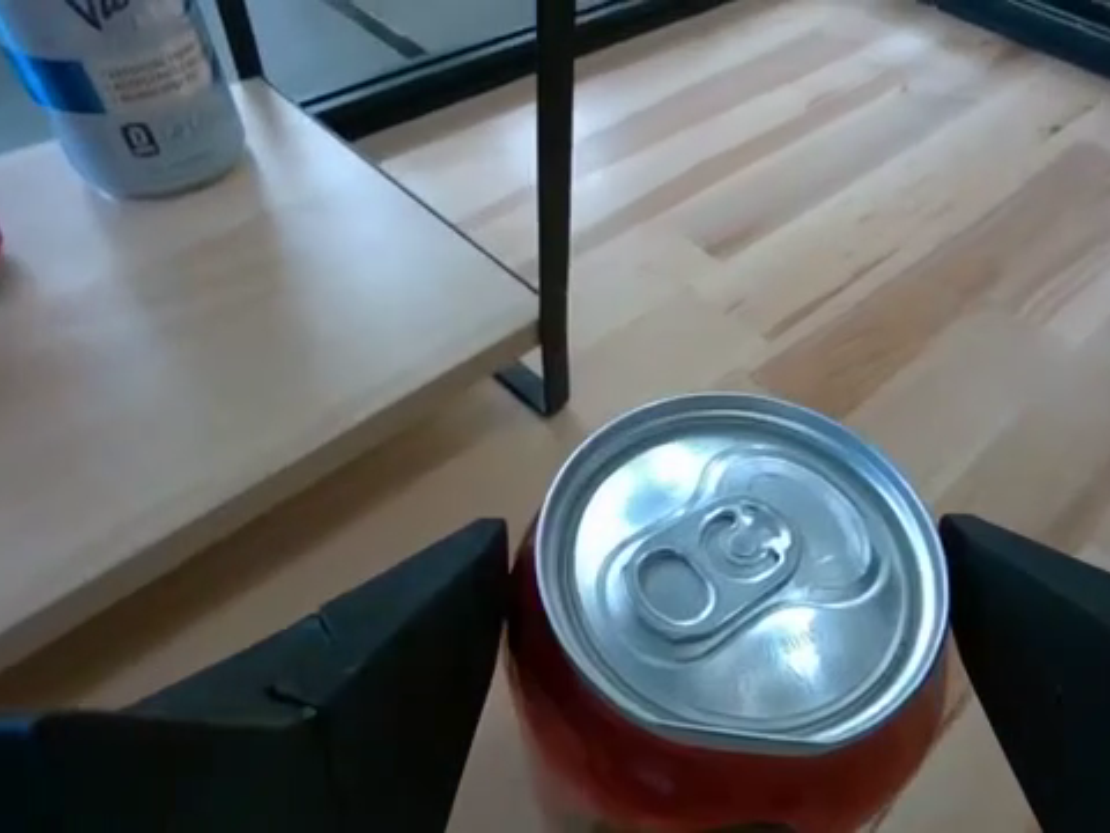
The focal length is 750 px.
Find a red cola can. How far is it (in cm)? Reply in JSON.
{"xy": [731, 621], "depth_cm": 9.2}
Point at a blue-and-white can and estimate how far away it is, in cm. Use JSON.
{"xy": [114, 59], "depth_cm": 22.5}
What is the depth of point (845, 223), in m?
0.36
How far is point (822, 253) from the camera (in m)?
0.34
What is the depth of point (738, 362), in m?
0.29
